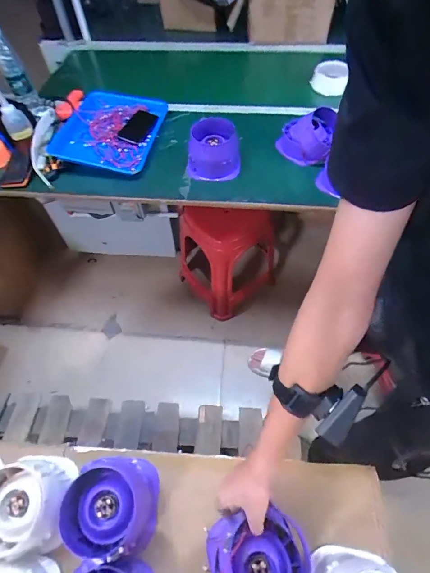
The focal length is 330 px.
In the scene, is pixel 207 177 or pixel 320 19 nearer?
pixel 207 177

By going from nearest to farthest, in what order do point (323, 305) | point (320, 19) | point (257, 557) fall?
point (323, 305) → point (257, 557) → point (320, 19)

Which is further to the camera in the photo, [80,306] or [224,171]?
[80,306]

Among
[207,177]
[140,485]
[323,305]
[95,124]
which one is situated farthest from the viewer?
[95,124]

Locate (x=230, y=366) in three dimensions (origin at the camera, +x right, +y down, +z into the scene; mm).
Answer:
(63, 328, 1352)

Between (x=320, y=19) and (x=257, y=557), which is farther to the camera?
(x=320, y=19)

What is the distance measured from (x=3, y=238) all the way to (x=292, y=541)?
128.2cm

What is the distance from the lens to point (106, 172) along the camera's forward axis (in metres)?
0.855

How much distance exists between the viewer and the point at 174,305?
1513mm

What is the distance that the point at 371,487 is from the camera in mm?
563

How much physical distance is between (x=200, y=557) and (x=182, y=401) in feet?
2.788

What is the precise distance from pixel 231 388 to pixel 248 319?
306 millimetres

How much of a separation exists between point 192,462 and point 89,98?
103.0 cm

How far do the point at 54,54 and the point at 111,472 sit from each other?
1.420m

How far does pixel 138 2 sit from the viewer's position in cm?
129.9

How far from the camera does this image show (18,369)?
1252 mm

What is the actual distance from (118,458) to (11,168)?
0.824m

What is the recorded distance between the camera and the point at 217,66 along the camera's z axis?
3.962 ft

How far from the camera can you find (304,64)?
1230mm

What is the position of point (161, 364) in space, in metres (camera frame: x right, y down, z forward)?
(-0.225, 0.325, 1.387)

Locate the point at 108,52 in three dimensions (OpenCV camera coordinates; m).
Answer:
(-0.431, -0.953, 1.348)

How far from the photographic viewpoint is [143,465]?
1.904 feet

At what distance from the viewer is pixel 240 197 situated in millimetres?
817
